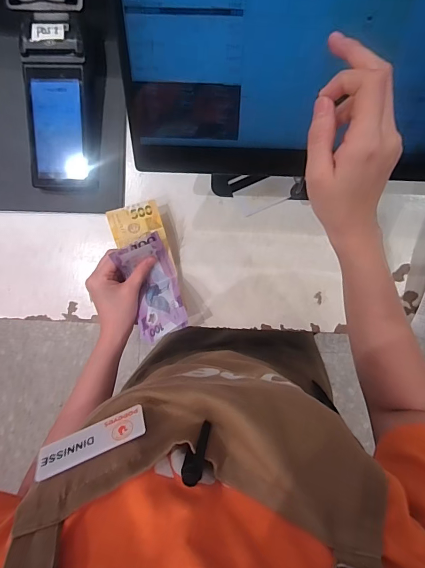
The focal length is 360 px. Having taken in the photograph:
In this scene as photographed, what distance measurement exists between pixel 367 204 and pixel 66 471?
285 millimetres

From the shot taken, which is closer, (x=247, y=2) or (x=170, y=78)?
(x=247, y=2)

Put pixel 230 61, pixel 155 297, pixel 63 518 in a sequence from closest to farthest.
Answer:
pixel 63 518 → pixel 230 61 → pixel 155 297

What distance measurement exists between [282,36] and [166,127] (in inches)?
13.30

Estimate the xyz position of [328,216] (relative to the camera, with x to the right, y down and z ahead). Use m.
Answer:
(0.096, -0.055, 0.297)

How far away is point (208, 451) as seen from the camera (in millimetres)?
239

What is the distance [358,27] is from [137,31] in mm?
176

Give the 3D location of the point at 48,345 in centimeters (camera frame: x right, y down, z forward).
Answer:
(-59.4, 22.2, 130.3)

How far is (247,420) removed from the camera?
0.793 feet

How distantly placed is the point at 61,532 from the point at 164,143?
0.33m

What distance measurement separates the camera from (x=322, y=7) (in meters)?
0.28

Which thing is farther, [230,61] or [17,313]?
[17,313]

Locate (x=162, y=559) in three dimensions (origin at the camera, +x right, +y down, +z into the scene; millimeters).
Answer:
(-26, 144, 189)

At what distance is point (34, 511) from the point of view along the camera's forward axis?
21.2 centimetres

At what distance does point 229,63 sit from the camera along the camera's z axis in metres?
0.30

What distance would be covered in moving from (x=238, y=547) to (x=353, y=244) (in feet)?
0.76

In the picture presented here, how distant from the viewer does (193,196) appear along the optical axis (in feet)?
1.67

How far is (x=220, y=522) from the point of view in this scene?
209 millimetres

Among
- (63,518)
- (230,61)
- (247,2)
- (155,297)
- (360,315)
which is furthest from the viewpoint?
(155,297)

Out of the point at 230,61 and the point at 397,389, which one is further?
the point at 397,389

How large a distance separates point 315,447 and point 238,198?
1.143ft

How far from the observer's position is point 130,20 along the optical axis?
0.29 meters

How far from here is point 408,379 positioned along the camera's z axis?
0.34 meters
